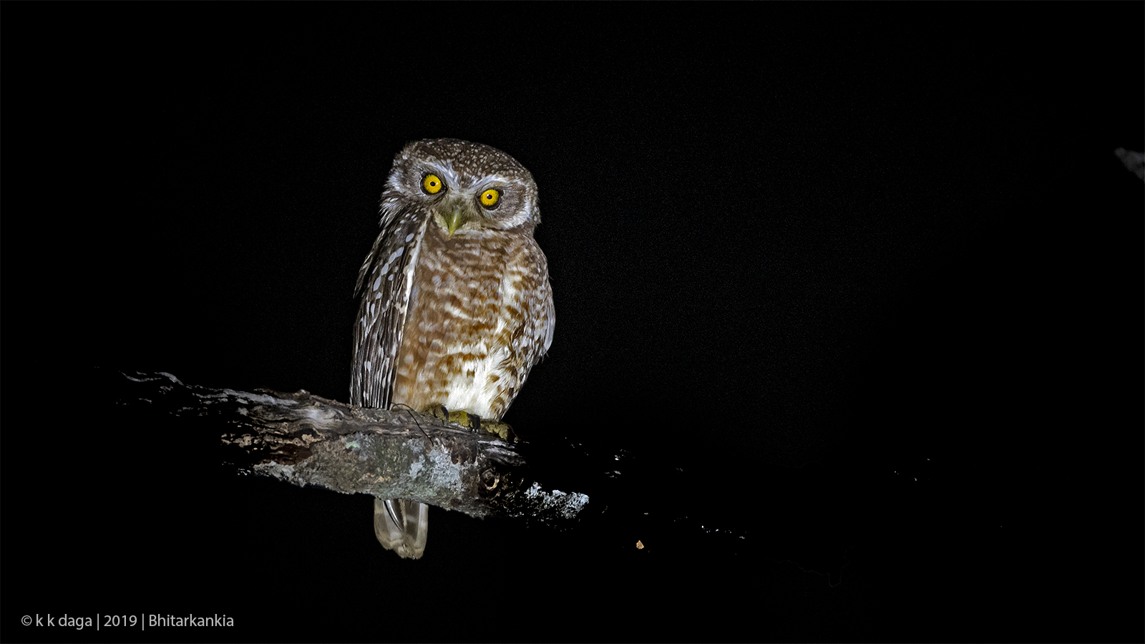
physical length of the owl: 20 centimeters.
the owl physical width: 10 centimeters.
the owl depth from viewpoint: 34 centimeters.
